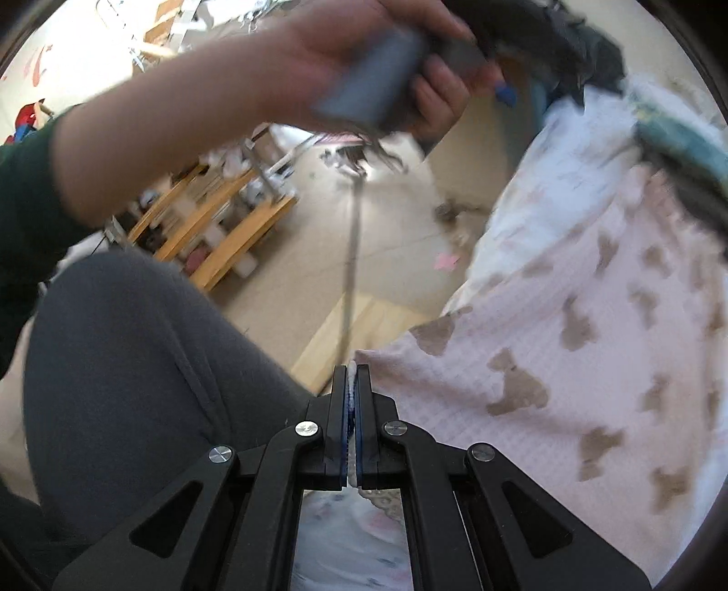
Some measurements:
Operator: farther from camera: the spot at (293, 158) or the spot at (320, 71)?
Robot: the spot at (293, 158)
Operator: Find the depth of the spot at (382, 478). Report lengths in centimetres.
Robot: approximately 6.6 cm
Operator: Guess how far the spot at (292, 112) is from the lens. Report lengths in centimetres.
Robot: approximately 11.3 cm
Operator: Camera distance of the spot at (313, 154) in centimetres?
Robot: approximately 196.4 cm
Operator: Based on this photo, what's the distance between the spot at (313, 154) and the spot at (382, 478) in centimetres?
Robot: approximately 227.3 cm
Operator: Judging by depth only, is the spot at (428, 146) nearer to the viewer than the spot at (500, 229)?
Robot: no
Operator: If you stretched a string from the spot at (292, 112) straight to the spot at (500, 229), how long would it be in centimetres?
Robot: approximately 26.7 cm
